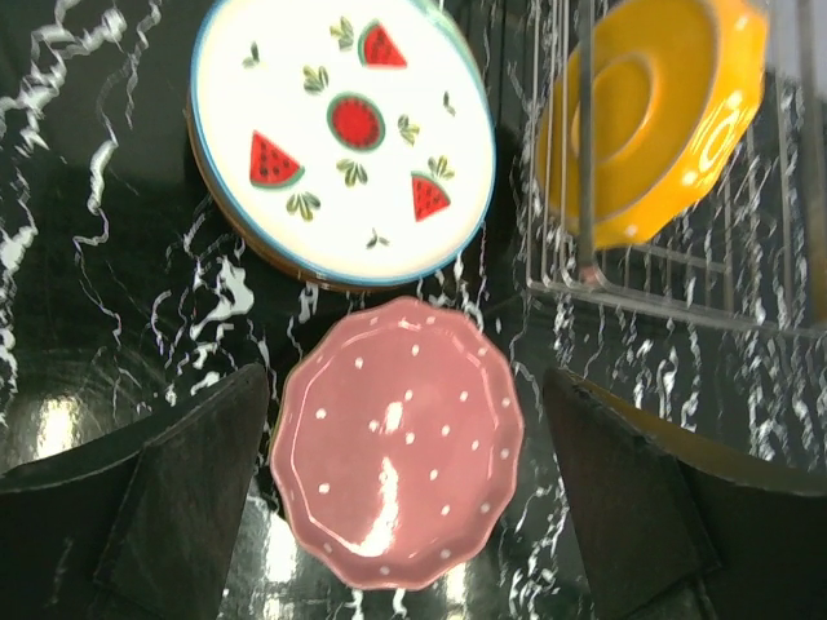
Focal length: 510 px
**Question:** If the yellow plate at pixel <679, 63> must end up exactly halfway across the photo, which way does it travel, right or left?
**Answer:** left

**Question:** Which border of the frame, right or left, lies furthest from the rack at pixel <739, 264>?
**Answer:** left

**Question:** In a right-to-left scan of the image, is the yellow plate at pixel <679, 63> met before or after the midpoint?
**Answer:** before

